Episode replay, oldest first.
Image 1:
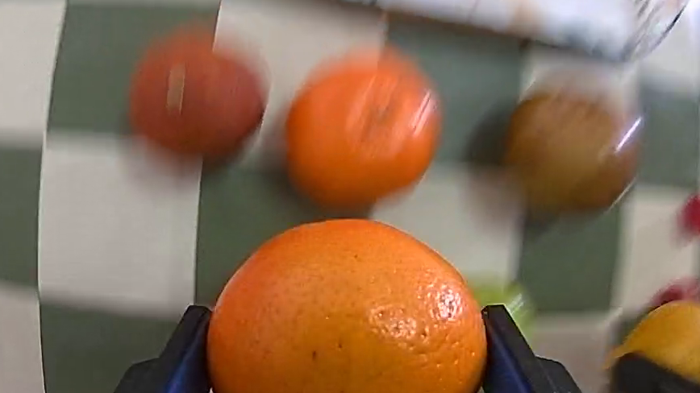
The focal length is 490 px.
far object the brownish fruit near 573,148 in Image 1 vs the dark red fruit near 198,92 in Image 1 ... the brownish fruit
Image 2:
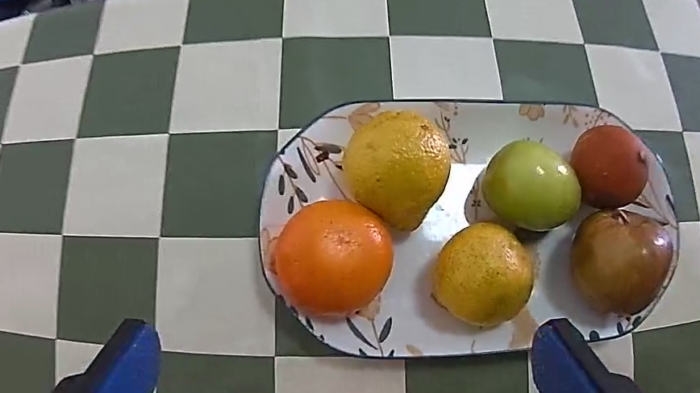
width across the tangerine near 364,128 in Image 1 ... 69 millimeters
